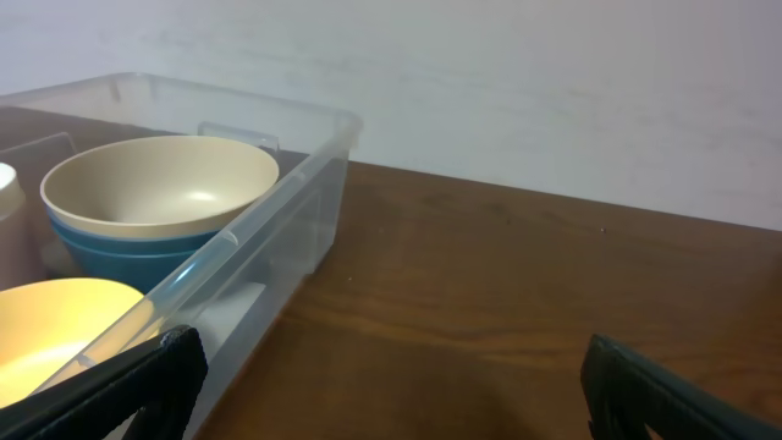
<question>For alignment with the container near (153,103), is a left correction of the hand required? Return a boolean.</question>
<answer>true</answer>
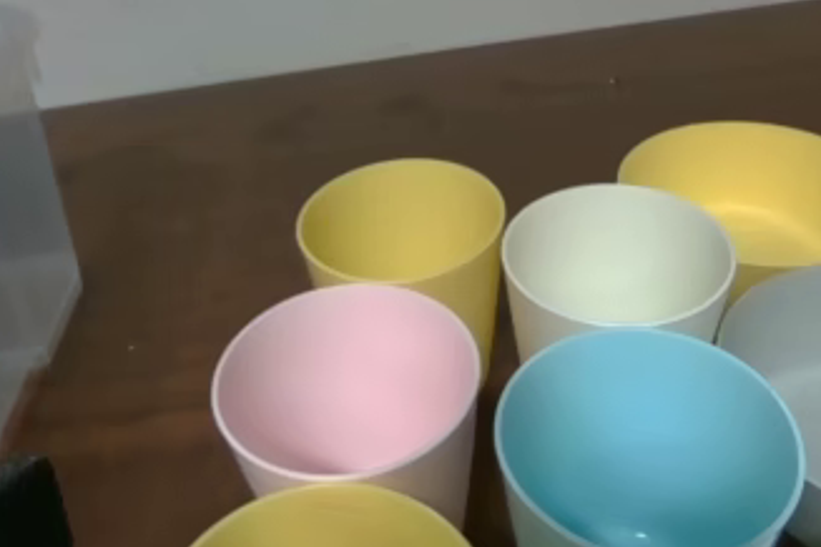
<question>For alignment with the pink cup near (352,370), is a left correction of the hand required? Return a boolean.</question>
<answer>true</answer>
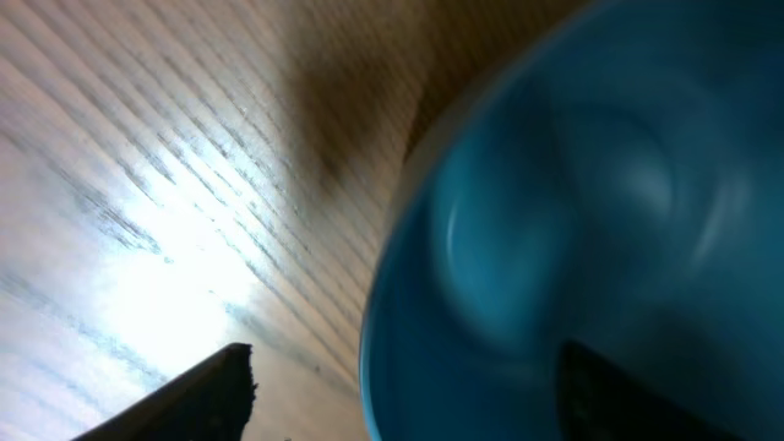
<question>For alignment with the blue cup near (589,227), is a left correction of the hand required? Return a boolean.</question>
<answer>false</answer>
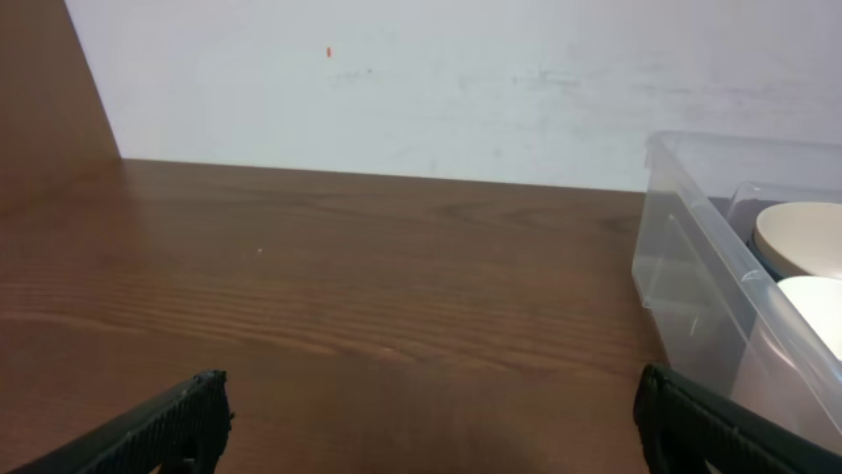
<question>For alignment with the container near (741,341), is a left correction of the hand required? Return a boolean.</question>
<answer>false</answer>
